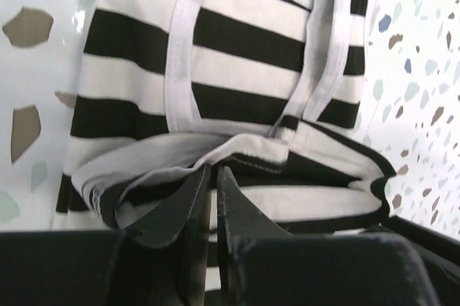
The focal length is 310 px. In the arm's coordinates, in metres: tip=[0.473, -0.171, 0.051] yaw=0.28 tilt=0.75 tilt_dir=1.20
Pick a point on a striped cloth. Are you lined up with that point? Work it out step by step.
Striped cloth: at (211, 67)
Going straight down, the gripper lands at: (197, 157)
Error right in the image ≈ 0.016 m
Error up in the image ≈ 0.046 m
Image right, in the arm's axes = (cos(yaw), sin(yaw)) = (cos(0.28), sin(0.28)) = (0.961, 0.276)
Image up, in the arm's axes = (-sin(yaw), cos(yaw)) = (-0.276, 0.961)
Move = error right * image right + error up * image up = 0.016 * (0.961, 0.276) + 0.046 * (-0.276, 0.961) = (0.003, 0.049) m
Goal = tip + move = (0.473, -0.171) + (0.003, 0.049) = (0.476, -0.122) m
Distance to move = sqrt(0.003^2 + 0.049^2) = 0.049 m
Lined up (within 0.02 m)? 0.049 >= 0.02, so no
